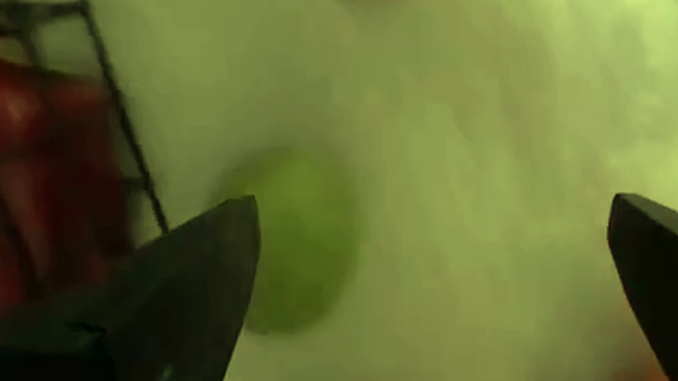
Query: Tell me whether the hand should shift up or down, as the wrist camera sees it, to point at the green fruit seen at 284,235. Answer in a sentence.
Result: To line up on the green fruit seen at 284,235, the camera view shows the gripper should go down.
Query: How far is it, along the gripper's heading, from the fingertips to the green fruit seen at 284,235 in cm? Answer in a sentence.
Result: The fingertips would draw level with the green fruit seen at 284,235 after a forward move of 5.4 centimetres.
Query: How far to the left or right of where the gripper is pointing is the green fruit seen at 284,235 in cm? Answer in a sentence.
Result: Seen from the wrist camera, the green fruit seen at 284,235 is offset from the fingertips by 4.2 centimetres to the left.
